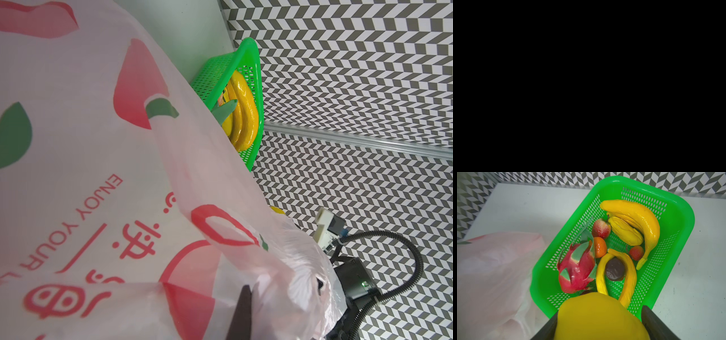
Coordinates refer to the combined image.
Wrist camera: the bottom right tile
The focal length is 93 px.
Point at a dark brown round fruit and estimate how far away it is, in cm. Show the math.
Location: (615, 269)
Opposite edges: (605, 269), (625, 269)
Size in pixels = 625 − 605 = 20 px
Actual size ≈ 5.2 cm
Depth = focal length × actual size / size in pixels = 93 × 5.2 / 20 = 24.2 cm
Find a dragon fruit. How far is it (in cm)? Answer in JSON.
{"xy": [577, 270], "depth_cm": 21.7}
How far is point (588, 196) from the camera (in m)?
0.264
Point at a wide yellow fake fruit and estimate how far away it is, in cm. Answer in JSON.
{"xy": [599, 320], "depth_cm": 7.2}
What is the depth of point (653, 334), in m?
0.069
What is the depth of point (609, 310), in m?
0.080
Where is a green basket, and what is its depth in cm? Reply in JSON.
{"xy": [684, 215], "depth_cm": 20.8}
